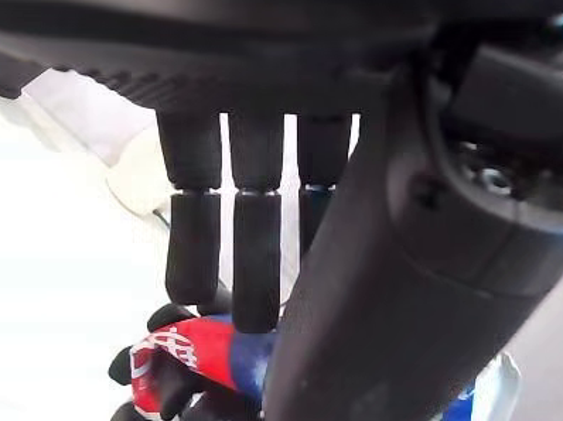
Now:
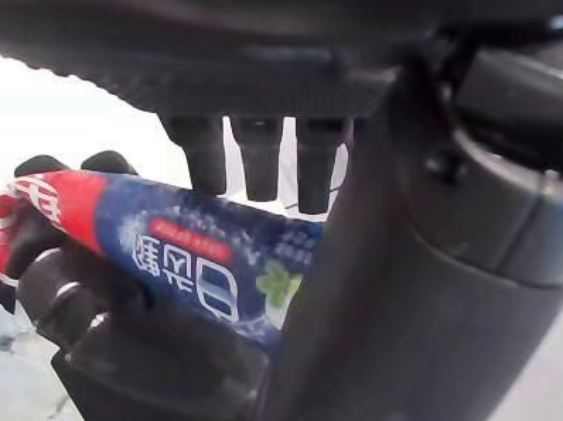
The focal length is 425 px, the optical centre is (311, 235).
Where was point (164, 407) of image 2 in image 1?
on the gripper
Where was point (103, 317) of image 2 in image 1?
on the gripper
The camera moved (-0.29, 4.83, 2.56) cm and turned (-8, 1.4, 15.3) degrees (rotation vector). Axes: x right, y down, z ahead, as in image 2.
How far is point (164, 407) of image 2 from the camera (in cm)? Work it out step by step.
Match in image 1: it moves with the camera, so can't triangulate
Depth ≈ 6.8 cm
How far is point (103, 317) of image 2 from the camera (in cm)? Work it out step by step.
Match in image 1: it moves with the camera, so can't triangulate
Depth ≈ 5.8 cm
